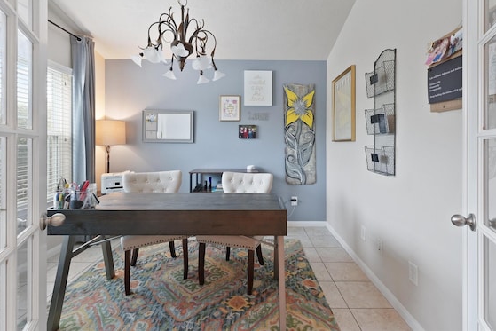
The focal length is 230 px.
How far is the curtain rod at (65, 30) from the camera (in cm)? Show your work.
Edges: (47, 19), (81, 40)
True span ≈ 45.6 cm
Span in the image = √((81 - 47)² + (40 - 19)²) = 40 px
Depth = focal length × true span / span in the image = 230 × 45.6 / 40 = 262.2 cm
